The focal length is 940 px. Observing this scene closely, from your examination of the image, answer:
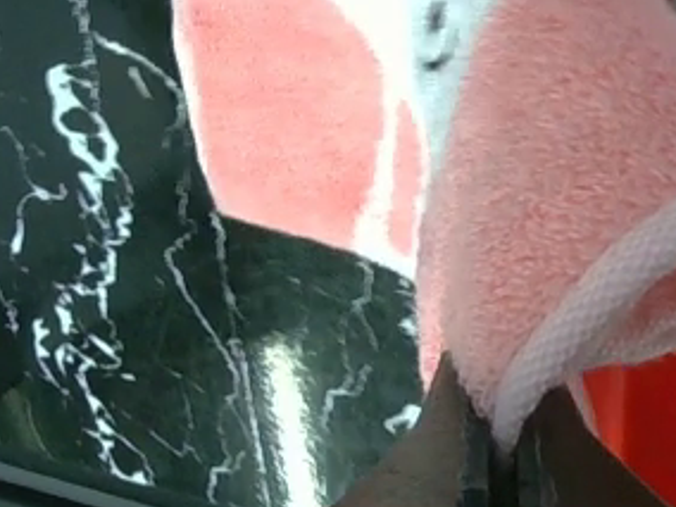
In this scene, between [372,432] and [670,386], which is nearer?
[670,386]

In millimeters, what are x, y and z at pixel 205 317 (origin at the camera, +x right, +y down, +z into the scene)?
(-50, 25, 379)

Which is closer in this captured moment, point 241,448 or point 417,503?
point 417,503

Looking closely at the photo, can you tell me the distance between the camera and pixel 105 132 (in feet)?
1.17

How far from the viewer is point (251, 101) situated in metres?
0.27

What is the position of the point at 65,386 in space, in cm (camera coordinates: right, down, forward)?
(-11.9, 6.0, 44.6)

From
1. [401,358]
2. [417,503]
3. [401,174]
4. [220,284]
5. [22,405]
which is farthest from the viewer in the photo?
[22,405]

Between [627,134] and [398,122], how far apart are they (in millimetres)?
135

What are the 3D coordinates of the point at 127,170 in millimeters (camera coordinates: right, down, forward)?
(-75, -30, 360)

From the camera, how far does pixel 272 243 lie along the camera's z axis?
34.4 cm

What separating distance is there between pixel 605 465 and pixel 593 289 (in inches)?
0.97

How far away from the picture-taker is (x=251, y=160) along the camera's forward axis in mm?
283

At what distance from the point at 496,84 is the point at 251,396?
27.4 centimetres

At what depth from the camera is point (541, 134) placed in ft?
0.41

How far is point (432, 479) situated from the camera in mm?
91

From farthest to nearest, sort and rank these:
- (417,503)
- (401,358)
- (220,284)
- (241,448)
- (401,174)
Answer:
(241,448) → (220,284) → (401,358) → (401,174) → (417,503)

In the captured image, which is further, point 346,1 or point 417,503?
point 346,1

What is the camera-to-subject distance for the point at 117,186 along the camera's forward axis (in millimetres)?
366

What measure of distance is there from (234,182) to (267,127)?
24 mm

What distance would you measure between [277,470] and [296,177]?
172 millimetres

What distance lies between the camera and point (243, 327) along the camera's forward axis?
0.37 metres

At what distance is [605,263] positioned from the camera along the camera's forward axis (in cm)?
11.0

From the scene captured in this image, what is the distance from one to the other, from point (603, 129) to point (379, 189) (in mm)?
146
